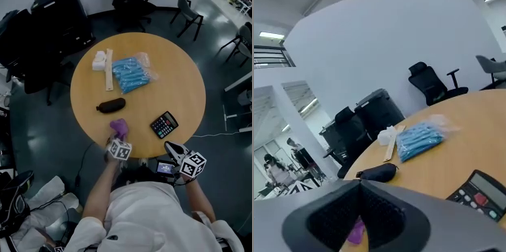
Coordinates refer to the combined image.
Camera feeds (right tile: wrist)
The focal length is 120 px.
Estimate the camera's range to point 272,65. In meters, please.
I'd estimate 1.96 metres.
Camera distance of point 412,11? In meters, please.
It's 1.62 metres away.
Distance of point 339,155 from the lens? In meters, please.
Estimated at 2.08 metres.
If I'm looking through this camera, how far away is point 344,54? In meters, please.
2.07 metres, roughly.
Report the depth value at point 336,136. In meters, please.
Roughly 1.92 metres.
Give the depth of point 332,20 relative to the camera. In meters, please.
Roughly 1.82 metres from the viewpoint.
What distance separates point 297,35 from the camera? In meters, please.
It's about 2.01 metres away.
